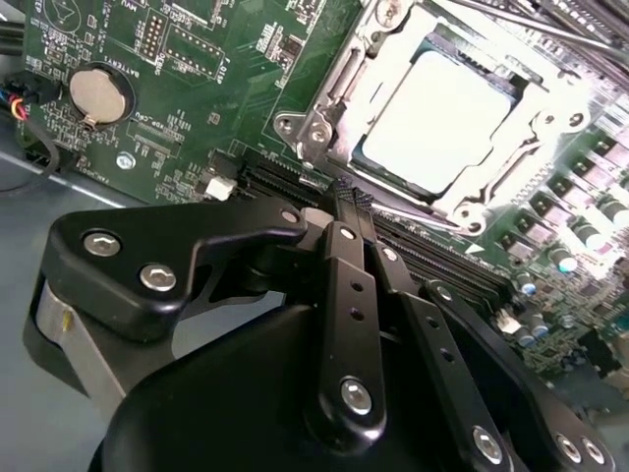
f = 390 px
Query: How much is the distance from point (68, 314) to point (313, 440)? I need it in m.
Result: 0.049 m
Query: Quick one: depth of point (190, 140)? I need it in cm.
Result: 15.7 cm
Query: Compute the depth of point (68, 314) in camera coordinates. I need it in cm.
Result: 7.0 cm
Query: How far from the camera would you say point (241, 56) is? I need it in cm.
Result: 13.8 cm
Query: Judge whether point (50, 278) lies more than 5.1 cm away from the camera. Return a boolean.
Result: true
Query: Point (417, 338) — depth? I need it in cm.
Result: 8.5 cm
